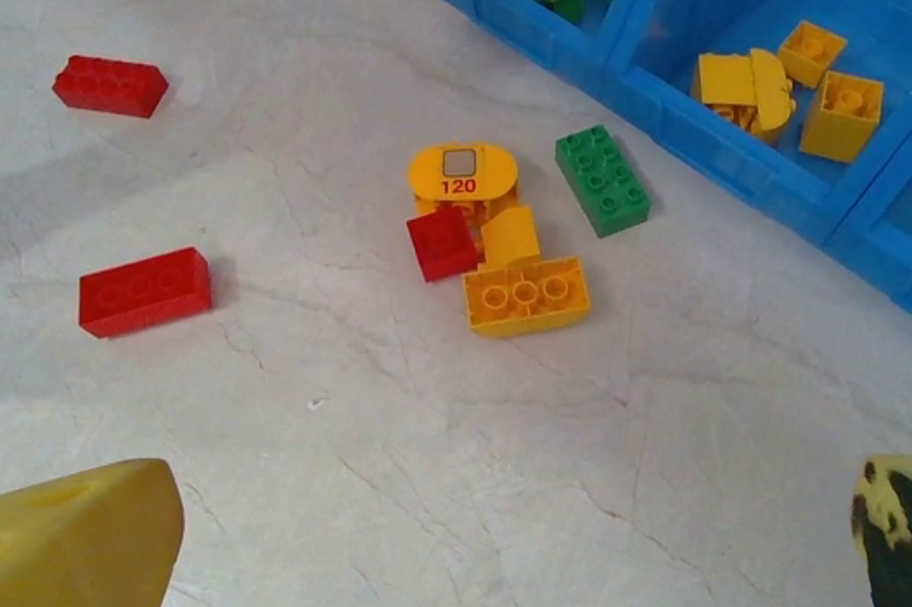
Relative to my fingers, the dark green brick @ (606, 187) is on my right.
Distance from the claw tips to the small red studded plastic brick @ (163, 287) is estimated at thirty-three centimetres.
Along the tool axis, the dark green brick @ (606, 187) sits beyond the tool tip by thirty centimetres.
